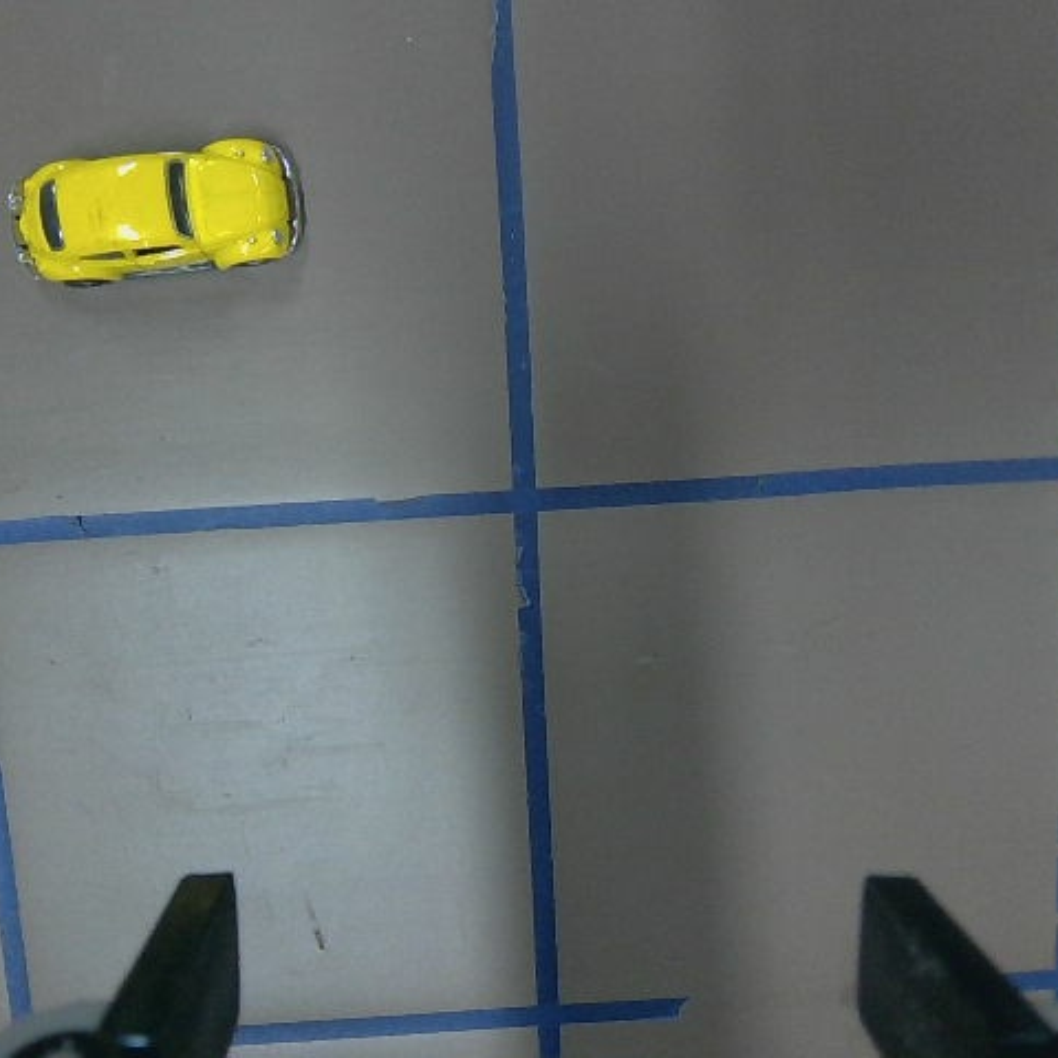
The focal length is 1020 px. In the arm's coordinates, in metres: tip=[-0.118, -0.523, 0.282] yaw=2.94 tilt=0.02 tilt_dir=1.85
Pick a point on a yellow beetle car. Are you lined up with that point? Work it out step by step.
Yellow beetle car: at (95, 221)
Going straight down, the gripper lands at: (484, 580)
Gap right in the image ≈ -0.150 m
Gap up in the image ≈ 0.149 m
Image right, in the arm's axes = (cos(yaw), sin(yaw)) = (cos(2.94), sin(2.94)) = (-0.980, 0.200)
Image up, in the arm's axes = (-sin(yaw), cos(yaw)) = (-0.200, -0.980)
Move = gap right × image right + gap up × image up = -0.150 × (-0.980, 0.200) + 0.149 × (-0.200, -0.980) = (0.117, -0.176) m
New position = tip + move = (-0.118, -0.523) + (0.117, -0.176) = (-0.001, -0.699) m
Distance to move = √(0.117² + (-0.176)²) = 0.211 m
Lined up (within 0.02 m)? 0.211 ≥ 0.02, so no
